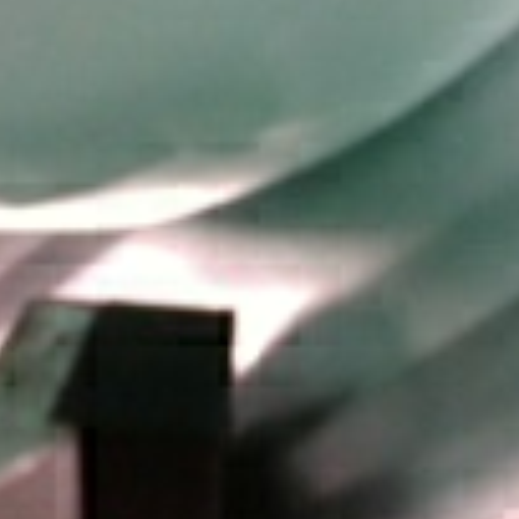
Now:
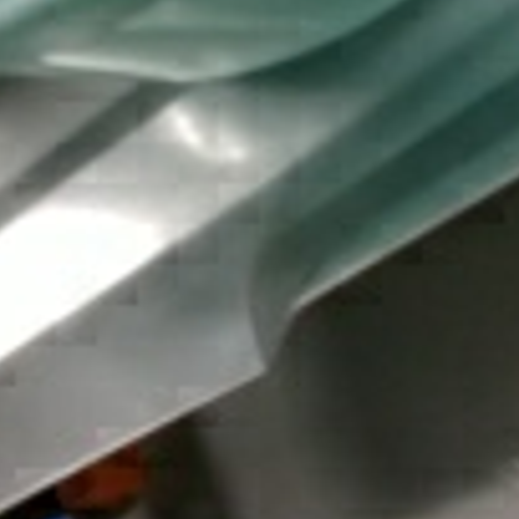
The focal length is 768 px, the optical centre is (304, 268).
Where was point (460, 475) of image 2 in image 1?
out of view
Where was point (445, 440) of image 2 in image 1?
out of view
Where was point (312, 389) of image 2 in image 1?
out of view
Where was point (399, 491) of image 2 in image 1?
out of view
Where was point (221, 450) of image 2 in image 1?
out of view
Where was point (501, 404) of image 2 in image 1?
out of view
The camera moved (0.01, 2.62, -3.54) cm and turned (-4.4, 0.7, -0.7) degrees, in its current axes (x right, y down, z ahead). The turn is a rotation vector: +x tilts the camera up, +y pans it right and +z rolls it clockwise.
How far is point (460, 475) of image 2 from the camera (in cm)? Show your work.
Same point in image 1: out of view, so can't triangulate
Estimated depth ≈ 15.4 cm
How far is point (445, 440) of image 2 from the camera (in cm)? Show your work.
Same point in image 1: out of view, so can't triangulate
Estimated depth ≈ 15.7 cm
